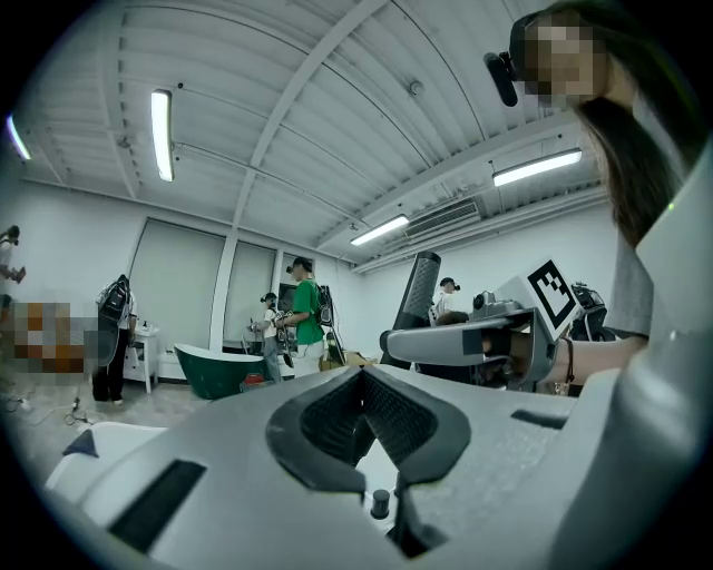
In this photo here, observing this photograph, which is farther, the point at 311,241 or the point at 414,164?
the point at 311,241

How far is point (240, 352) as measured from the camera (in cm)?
252.8

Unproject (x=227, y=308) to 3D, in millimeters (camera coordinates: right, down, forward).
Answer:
(-2347, 442, 2523)

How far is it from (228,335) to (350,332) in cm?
268.0

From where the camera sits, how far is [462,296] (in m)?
2.895

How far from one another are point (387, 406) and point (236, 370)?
8.745 feet

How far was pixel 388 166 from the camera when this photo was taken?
1818 millimetres

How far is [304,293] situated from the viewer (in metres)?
1.545

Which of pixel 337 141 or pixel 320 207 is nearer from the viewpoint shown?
pixel 337 141

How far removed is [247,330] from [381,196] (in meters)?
3.225

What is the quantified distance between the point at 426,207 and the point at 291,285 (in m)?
3.034

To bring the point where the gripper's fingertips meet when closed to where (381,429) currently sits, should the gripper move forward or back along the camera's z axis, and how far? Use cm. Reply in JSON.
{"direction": "back", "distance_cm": 2.8}

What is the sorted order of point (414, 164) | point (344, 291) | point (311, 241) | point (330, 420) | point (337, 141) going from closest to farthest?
point (330, 420) → point (337, 141) → point (414, 164) → point (311, 241) → point (344, 291)

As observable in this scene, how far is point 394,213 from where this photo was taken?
8.992 feet

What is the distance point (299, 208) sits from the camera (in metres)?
2.586

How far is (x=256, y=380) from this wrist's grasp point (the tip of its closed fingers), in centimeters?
222.0

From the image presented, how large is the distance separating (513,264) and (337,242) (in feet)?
11.511

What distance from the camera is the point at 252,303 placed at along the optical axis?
2844 mm

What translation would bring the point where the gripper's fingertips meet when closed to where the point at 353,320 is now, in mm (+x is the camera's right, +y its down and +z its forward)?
(-166, 880, 4172)

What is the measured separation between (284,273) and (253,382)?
2304 mm

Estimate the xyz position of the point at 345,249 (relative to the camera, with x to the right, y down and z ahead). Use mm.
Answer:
(-342, -845, 4059)

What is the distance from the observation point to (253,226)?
2.765 m

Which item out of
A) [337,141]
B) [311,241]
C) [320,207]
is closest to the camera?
[337,141]

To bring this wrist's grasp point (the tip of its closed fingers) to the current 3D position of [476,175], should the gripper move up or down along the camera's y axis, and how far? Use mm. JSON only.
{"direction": "up", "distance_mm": 1531}

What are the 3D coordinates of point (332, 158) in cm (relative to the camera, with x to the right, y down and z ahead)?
(-32.3, -148.9, 170.1)

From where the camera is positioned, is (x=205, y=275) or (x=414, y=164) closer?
(x=414, y=164)

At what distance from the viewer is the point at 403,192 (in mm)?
2054
